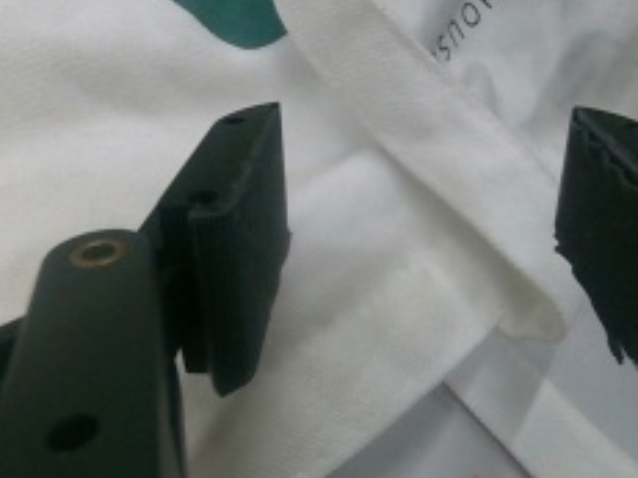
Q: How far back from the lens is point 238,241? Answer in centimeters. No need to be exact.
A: The depth is 8 cm.
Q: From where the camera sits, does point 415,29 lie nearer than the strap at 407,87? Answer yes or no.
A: No.
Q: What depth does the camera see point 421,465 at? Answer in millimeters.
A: 149 mm.
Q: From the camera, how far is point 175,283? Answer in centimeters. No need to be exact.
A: Maybe 8 cm.
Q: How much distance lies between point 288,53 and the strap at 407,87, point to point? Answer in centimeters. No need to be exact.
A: Best guess: 5 cm.
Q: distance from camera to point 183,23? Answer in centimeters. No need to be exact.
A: Approximately 17 cm.
